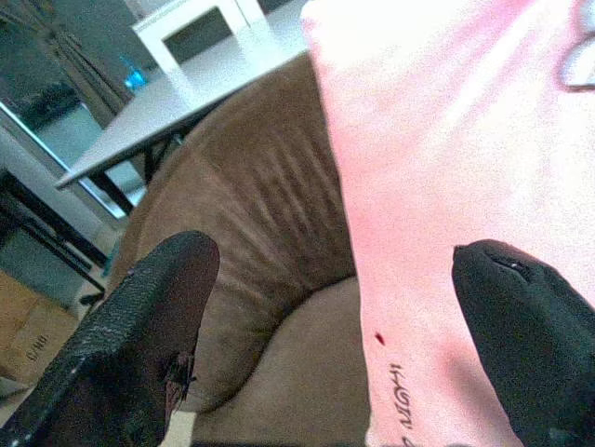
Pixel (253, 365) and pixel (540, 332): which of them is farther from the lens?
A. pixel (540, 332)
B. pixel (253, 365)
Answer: B
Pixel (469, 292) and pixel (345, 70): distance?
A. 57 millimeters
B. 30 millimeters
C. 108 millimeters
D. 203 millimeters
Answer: D
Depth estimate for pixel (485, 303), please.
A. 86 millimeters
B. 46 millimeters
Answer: A
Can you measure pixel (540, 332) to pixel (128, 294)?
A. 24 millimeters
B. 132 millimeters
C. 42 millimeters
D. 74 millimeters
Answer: D
